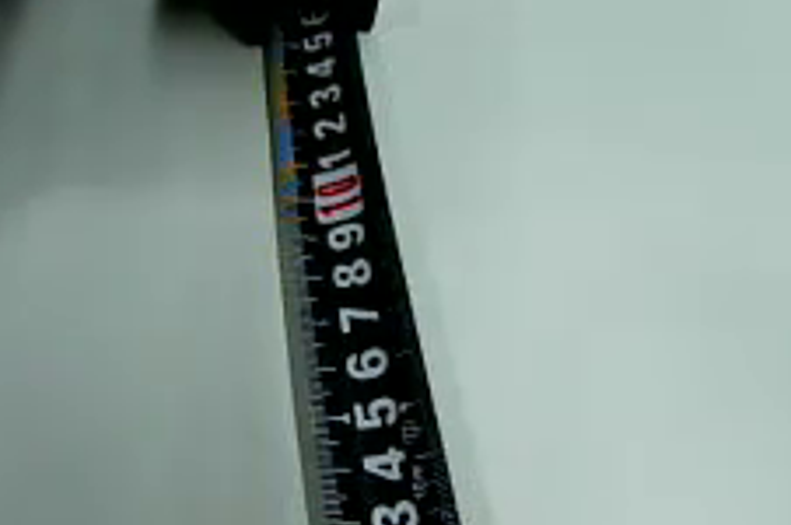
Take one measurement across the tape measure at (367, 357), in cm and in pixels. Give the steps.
Physical size ≈ 2.4 cm
Edges: (296, 373), (419, 346)
Size in the image = √((419 - 296)² + (373 - 346)²) = 126 px
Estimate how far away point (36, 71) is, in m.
0.198
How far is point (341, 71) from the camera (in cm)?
17.9
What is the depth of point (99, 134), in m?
0.185
